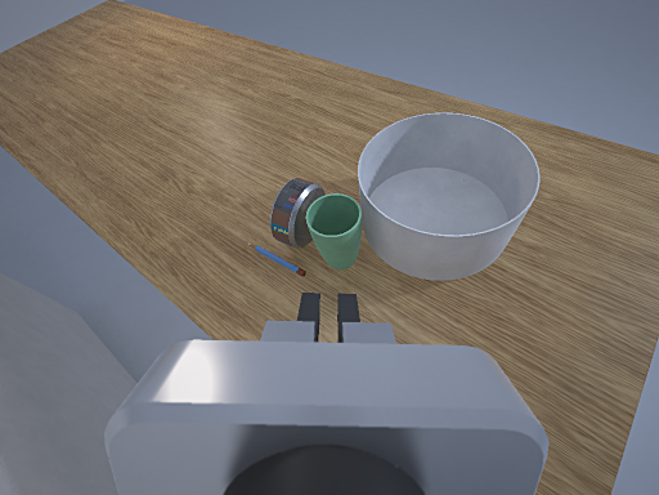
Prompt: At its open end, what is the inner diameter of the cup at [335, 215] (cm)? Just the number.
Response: 5.6

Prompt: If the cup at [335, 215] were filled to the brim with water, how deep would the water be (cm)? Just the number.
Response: 8.2

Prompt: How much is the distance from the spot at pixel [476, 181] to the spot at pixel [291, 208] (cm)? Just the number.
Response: 26.9

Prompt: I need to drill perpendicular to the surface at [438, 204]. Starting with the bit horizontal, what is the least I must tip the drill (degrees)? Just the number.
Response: 90

